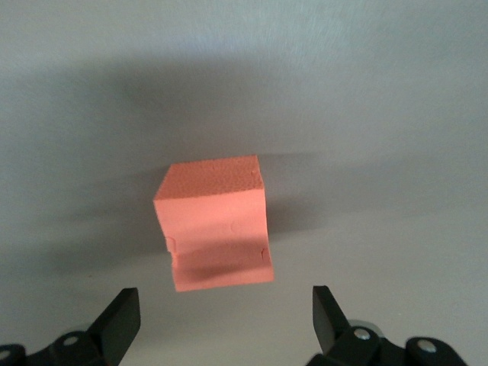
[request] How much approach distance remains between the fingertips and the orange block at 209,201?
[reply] 0.5 cm
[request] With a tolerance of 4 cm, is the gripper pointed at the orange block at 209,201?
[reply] no
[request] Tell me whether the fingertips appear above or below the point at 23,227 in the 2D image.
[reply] below
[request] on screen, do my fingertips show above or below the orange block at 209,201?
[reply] below
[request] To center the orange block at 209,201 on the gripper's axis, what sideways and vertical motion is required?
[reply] left: 0.9 cm, up: 5.0 cm
